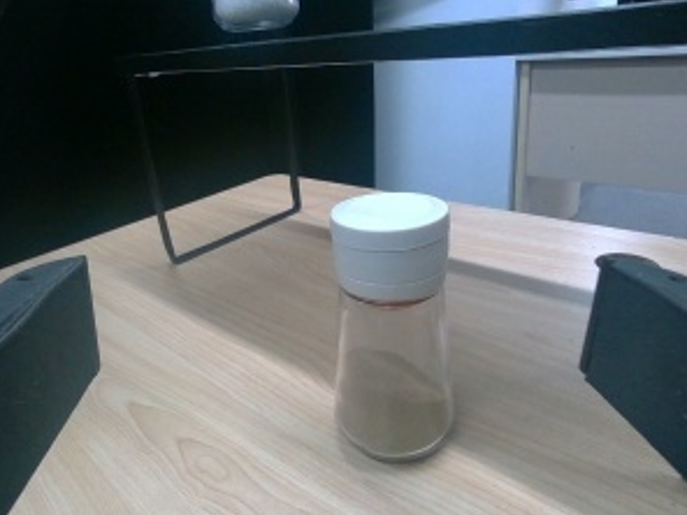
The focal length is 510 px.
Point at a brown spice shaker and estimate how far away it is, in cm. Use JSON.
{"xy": [388, 323], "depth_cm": 28.9}
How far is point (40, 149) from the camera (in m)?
1.33
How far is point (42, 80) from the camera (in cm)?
130.1
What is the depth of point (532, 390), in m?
0.37
